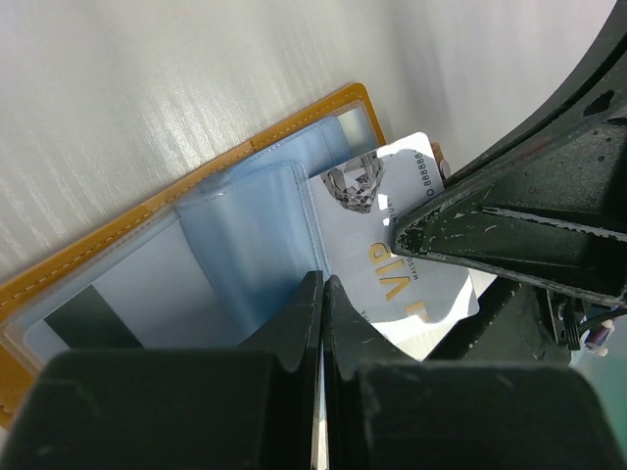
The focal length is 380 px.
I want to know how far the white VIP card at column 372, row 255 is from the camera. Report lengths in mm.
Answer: 152
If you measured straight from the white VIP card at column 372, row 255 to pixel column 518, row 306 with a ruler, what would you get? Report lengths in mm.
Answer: 171
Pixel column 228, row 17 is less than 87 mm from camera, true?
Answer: no
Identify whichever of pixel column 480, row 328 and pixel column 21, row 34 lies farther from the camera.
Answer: pixel column 480, row 328
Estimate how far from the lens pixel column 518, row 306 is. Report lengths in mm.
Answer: 268
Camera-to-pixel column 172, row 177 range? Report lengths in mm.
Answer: 120
